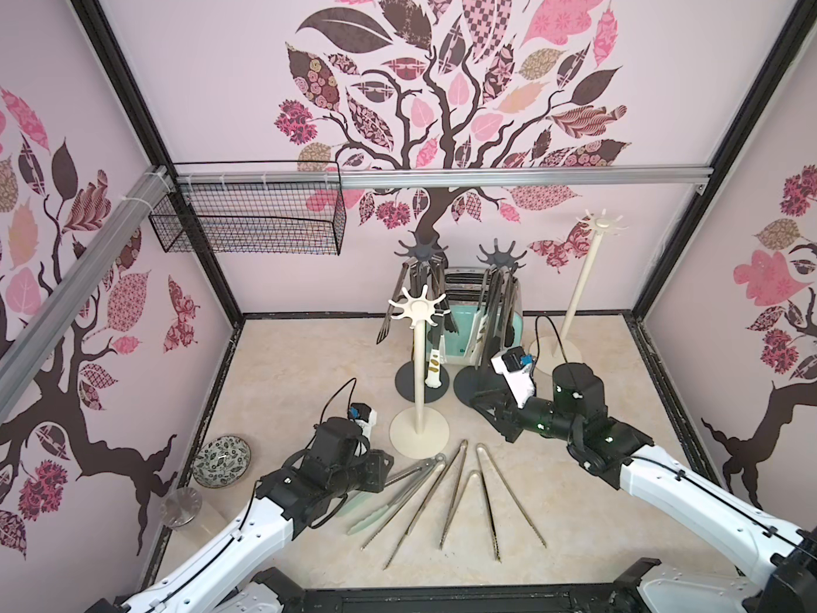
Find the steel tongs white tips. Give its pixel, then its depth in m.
(475, 344), 0.865 m
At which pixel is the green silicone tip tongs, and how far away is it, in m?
(362, 511), 0.875 m
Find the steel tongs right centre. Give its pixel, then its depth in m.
(479, 449), 0.965 m
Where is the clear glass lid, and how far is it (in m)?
(180, 507), 0.731 m
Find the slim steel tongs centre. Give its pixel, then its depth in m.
(455, 486), 0.894 m
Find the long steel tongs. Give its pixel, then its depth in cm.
(440, 464), 93.8 cm
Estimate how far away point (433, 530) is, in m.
0.855
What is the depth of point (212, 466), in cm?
92.0
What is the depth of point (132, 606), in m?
0.420
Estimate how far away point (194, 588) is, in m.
0.446
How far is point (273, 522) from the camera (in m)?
0.523
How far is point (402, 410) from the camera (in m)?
1.023
